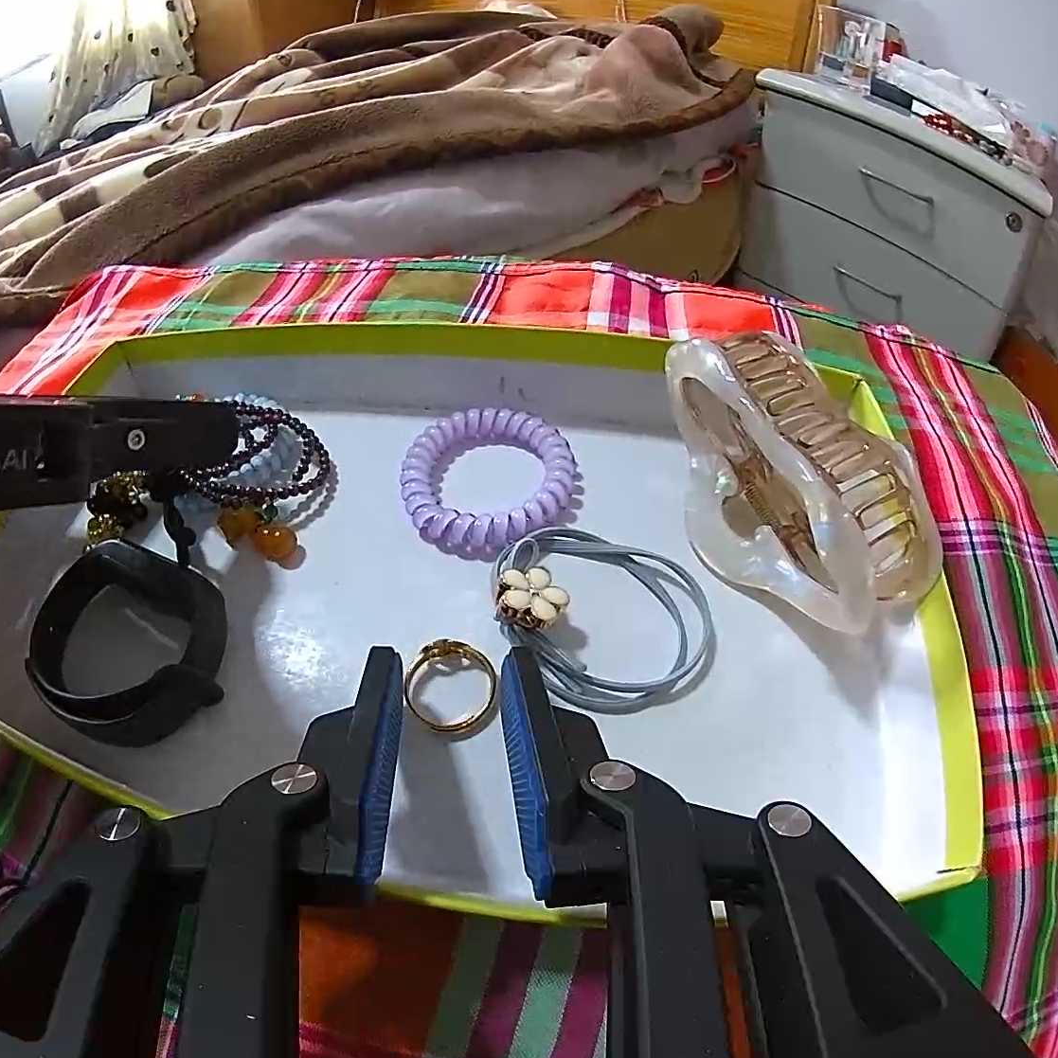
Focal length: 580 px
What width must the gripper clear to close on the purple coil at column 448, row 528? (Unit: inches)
2.0 in
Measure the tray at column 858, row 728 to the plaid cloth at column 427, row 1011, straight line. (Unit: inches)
4.7 in
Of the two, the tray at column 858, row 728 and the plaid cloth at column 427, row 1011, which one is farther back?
the tray
